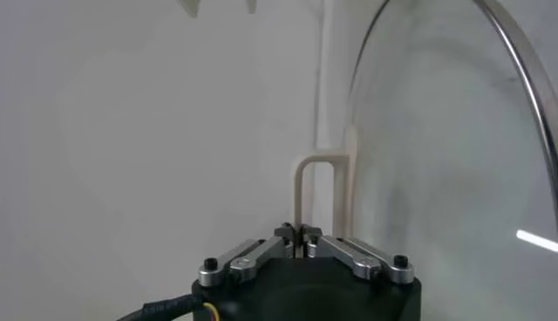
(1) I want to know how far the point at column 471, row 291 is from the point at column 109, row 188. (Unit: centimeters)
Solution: approximately 64.6 cm
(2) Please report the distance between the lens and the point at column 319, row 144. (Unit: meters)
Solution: approximately 0.548 m
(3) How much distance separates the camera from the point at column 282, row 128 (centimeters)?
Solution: approximately 58.7 cm
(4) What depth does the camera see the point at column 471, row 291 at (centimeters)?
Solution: approximately 15.1 cm
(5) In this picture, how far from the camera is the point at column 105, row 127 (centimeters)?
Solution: approximately 57.4 cm
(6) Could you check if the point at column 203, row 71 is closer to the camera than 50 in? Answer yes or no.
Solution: yes
